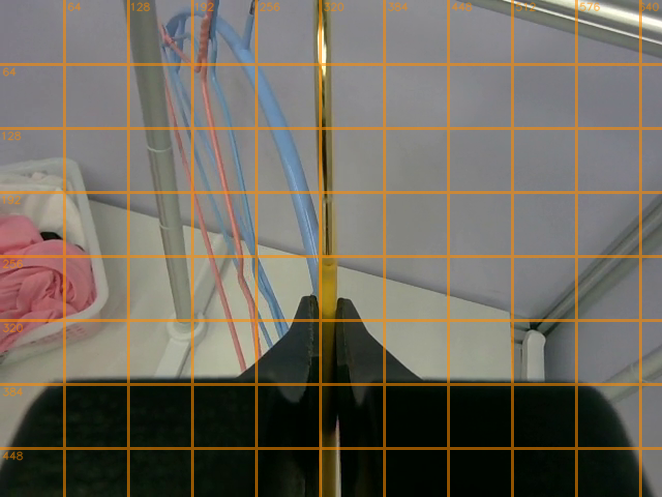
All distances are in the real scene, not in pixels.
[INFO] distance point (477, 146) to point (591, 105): 13 cm
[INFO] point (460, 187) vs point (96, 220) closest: Point (460, 187)
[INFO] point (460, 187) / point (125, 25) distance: 48 cm
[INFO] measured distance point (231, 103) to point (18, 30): 30 cm
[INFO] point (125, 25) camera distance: 50 cm
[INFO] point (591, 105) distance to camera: 45 cm
